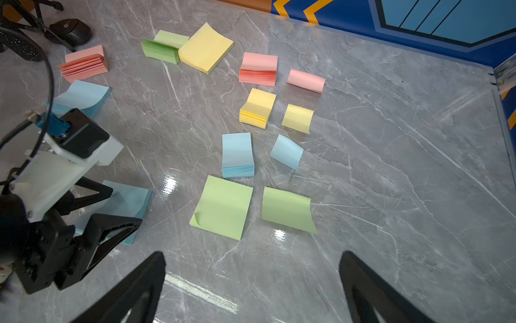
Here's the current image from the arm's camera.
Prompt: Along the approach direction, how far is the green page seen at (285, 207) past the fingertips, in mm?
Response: 163

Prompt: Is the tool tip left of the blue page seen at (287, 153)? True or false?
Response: true

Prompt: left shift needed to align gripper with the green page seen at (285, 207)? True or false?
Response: false

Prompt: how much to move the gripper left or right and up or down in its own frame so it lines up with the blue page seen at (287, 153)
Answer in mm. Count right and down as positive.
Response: (60, 48)

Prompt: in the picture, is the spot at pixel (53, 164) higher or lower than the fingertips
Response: higher

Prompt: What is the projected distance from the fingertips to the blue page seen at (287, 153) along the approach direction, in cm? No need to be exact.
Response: 23

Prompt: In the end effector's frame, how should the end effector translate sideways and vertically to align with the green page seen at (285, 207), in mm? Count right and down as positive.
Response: (51, 108)

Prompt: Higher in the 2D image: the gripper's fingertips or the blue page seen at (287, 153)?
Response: the blue page seen at (287, 153)

